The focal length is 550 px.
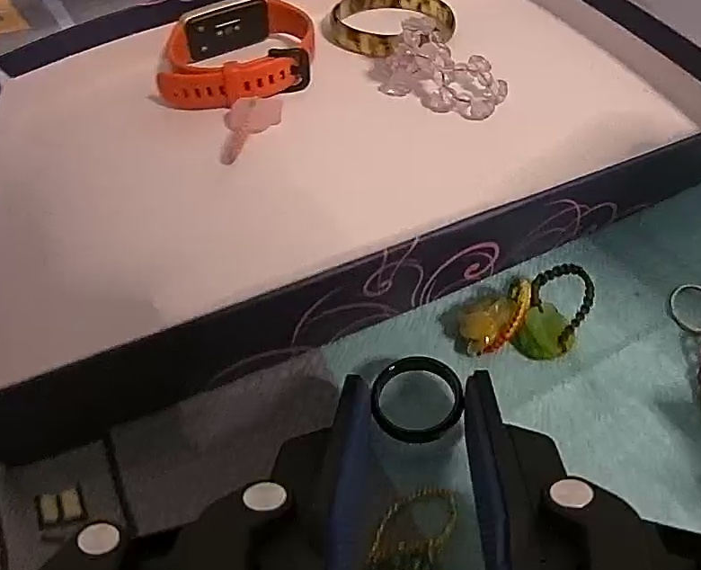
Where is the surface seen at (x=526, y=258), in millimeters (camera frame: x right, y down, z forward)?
(52, -8, 159)

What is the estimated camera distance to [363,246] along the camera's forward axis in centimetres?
16.7

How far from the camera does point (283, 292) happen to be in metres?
0.121

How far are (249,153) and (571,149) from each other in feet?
0.396

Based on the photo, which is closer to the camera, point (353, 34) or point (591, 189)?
point (591, 189)

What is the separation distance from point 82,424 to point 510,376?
0.112 metres

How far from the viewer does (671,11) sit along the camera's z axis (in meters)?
0.280

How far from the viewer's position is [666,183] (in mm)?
166

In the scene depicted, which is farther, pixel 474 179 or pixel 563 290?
pixel 474 179

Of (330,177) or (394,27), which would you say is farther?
(394,27)

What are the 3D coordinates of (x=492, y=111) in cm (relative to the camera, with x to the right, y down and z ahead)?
(5.6, -6.9, 20.6)

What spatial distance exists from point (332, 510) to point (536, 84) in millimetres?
205

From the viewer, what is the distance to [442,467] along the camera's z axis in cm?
12.7

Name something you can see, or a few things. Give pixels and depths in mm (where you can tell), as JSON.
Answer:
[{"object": "dark blue box", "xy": [194, 334], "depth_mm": 119}, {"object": "clear bead bracelet", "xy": [440, 79]}, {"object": "dark ring", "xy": [416, 400]}, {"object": "tortoiseshell bangle", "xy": [392, 21]}, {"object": "orange watch", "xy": [238, 52]}, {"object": "teal blanket", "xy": [589, 461], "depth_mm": 124}]

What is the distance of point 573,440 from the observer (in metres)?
0.128

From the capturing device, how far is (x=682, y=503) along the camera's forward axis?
0.374ft

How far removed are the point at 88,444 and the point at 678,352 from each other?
0.167 meters

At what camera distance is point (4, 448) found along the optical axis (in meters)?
0.118
